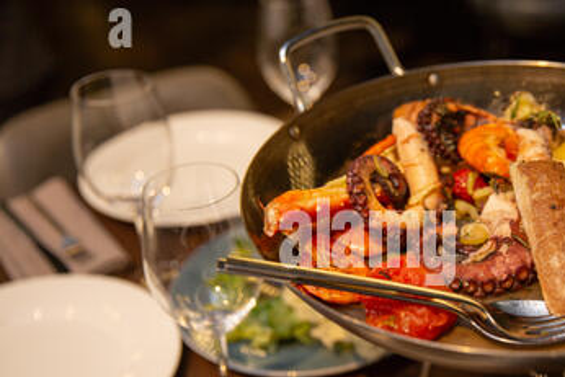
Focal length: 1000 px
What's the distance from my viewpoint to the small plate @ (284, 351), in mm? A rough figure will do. 761 millimetres
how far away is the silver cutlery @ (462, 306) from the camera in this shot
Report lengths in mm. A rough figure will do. 590 millimetres
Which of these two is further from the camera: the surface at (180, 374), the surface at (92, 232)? the surface at (92, 232)
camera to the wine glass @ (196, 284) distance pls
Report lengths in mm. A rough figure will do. 716 millimetres
